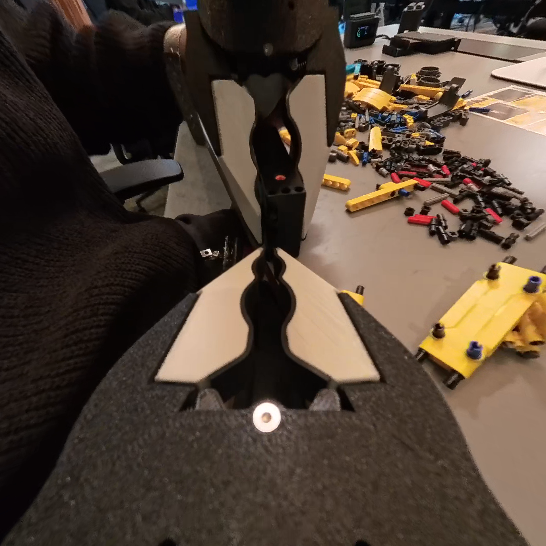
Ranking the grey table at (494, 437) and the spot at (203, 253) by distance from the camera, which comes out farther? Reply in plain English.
The spot at (203, 253) is the farther one.
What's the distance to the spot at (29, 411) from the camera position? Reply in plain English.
Somewhere near 10.4 cm.
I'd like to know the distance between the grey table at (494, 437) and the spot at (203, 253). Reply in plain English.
It's about 27.5 cm.
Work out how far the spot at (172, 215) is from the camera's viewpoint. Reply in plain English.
Roughly 86.3 cm from the viewpoint.
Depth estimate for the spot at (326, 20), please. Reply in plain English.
The depth is 13.0 cm.
